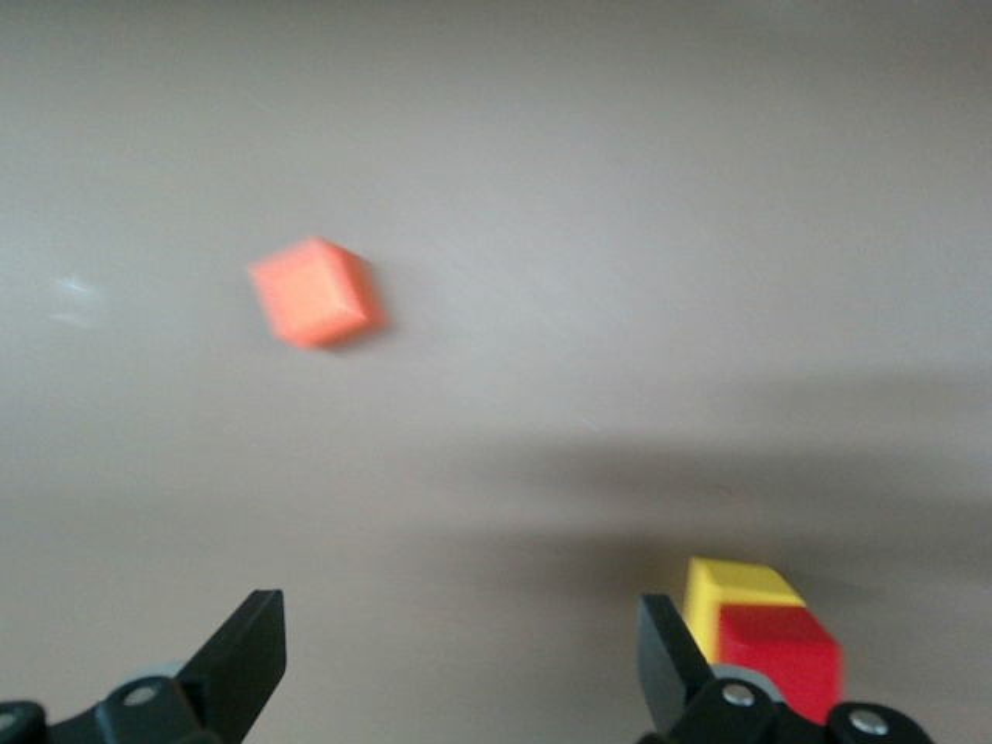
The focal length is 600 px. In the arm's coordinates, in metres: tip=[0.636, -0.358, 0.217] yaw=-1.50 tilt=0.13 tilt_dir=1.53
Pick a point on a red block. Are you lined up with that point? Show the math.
Red block: pixel (780, 642)
Where the gripper would land: (531, 446)
Gap right in the picture: about 0.129 m
Gap up in the picture: about -0.080 m
Picture right, in the arm's axes = (cos(yaw), sin(yaw)) = (cos(-1.50), sin(-1.50)) = (0.071, -0.997)
Picture up, in the arm's axes = (-sin(yaw), cos(yaw)) = (0.997, 0.071)
Move = gap right * picture right + gap up * picture up = 0.129 * (0.071, -0.997) + (-0.080) * (0.997, 0.071) = (-0.071, -0.134) m
Goal = tip + move = (0.636, -0.358) + (-0.071, -0.134) = (0.565, -0.492) m
Length of the move = sqrt((-0.071)^2 + (-0.134)^2) = 0.152 m
Lined up (within 0.02 m)? 0.152 >= 0.02, so no
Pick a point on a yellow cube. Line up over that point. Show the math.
Yellow cube: pixel (718, 582)
Where the gripper would land: (531, 446)
Gap right in the picture: about 0.111 m
Gap up in the picture: about -0.074 m
Picture right, in the arm's axes = (cos(yaw), sin(yaw)) = (cos(-1.50), sin(-1.50)) = (0.071, -0.997)
Picture up, in the arm's axes = (-sin(yaw), cos(yaw)) = (0.997, 0.071)
Move = gap right * picture right + gap up * picture up = 0.111 * (0.071, -0.997) + (-0.074) * (0.997, 0.071) = (-0.066, -0.116) m
Goal = tip + move = (0.636, -0.358) + (-0.066, -0.116) = (0.570, -0.474) m
Length of the move = sqrt((-0.066)^2 + (-0.116)^2) = 0.133 m
Lined up before the move (within 0.02 m)? 0.133 >= 0.02, so no
